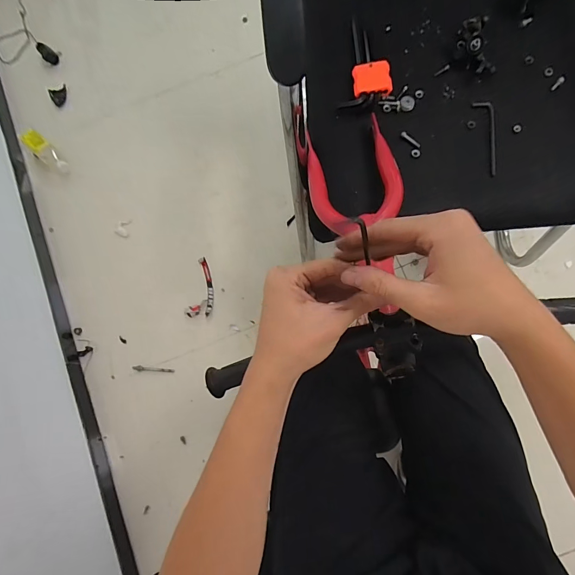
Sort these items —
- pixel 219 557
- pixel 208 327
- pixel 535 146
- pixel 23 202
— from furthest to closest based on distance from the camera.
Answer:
pixel 23 202, pixel 208 327, pixel 535 146, pixel 219 557

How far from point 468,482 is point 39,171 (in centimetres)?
133.9

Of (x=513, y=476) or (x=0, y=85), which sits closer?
(x=513, y=476)

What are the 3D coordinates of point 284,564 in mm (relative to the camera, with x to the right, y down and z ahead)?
(-3, 325, 375)

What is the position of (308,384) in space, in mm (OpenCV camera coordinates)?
(28, 126, 431)

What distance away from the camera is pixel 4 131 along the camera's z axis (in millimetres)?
1145

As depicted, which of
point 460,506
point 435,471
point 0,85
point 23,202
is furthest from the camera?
point 0,85

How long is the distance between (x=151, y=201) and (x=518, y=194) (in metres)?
0.94

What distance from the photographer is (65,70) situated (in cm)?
126.8

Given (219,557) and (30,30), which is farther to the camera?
(30,30)

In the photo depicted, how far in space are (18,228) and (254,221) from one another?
623 mm

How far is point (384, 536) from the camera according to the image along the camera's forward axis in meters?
0.36

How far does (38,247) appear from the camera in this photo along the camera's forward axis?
3.439 feet

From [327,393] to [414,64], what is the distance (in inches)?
20.44

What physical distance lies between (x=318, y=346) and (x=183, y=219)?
0.86 metres

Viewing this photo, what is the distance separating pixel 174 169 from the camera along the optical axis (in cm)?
110.3

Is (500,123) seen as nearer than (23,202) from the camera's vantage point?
Yes

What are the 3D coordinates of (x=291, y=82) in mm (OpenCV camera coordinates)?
(8, -224, 418)

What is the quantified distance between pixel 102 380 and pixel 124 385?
0.07 meters

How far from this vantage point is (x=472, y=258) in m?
0.22

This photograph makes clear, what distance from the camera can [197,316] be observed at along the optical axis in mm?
983

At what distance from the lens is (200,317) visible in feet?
3.22

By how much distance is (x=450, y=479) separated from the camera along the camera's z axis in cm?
37.2
